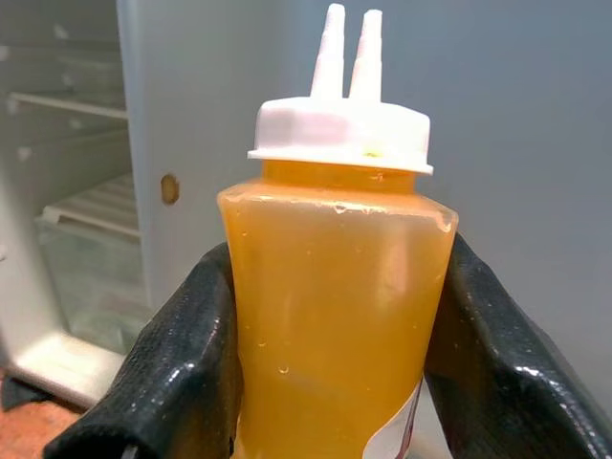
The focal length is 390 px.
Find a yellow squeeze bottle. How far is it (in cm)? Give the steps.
Location: (340, 252)
Edge pixels: (227, 231), (454, 231)
Apparent span = 454 − 227 = 227 px
Physical span ≈ 4.0 cm
Distance = focal length × physical span ÷ apparent span = 390 × 4.0 ÷ 227 = 6.9 cm
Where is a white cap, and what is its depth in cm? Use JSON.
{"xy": [358, 129], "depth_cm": 6.4}
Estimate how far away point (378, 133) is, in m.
0.07
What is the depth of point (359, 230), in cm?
6.2
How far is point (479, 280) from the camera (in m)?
0.07
